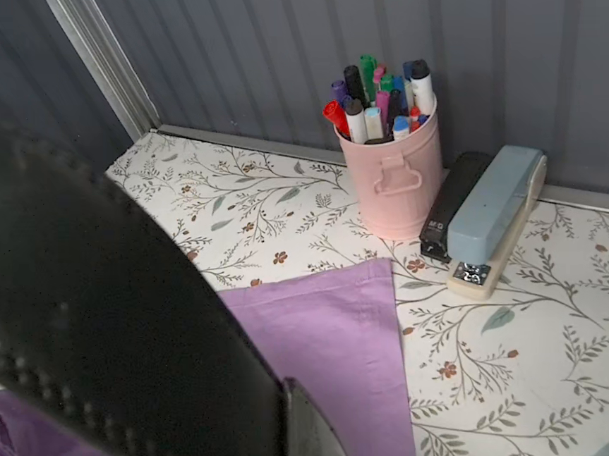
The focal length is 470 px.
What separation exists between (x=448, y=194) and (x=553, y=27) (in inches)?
5.93

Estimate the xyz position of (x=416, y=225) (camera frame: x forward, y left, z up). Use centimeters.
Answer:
(46.0, -10.9, 0.1)

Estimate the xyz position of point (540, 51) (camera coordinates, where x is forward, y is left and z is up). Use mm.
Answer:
(411, -202, 140)

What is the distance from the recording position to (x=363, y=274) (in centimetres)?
45.8

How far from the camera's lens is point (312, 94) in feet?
1.964

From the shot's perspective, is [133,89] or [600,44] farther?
[133,89]

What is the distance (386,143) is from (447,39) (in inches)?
5.01

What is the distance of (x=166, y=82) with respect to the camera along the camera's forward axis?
755 mm

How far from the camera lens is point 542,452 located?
12.46 inches

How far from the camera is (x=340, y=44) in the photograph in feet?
1.721

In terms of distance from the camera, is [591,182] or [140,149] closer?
[591,182]

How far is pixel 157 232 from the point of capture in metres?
0.085

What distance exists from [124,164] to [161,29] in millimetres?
200

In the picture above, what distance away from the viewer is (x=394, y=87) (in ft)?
1.349

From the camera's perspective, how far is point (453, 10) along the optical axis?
43.0cm

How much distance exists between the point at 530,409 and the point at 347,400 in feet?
0.446

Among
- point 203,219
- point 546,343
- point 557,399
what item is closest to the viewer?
point 557,399

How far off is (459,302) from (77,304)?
1.271 feet

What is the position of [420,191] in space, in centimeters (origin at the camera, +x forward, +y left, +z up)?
(43.6, -10.7, 3.1)

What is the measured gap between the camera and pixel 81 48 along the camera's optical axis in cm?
74.8

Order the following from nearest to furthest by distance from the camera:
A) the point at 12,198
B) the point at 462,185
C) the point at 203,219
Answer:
the point at 12,198 → the point at 462,185 → the point at 203,219

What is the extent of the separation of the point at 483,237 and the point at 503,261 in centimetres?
5.3

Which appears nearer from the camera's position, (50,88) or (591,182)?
(591,182)
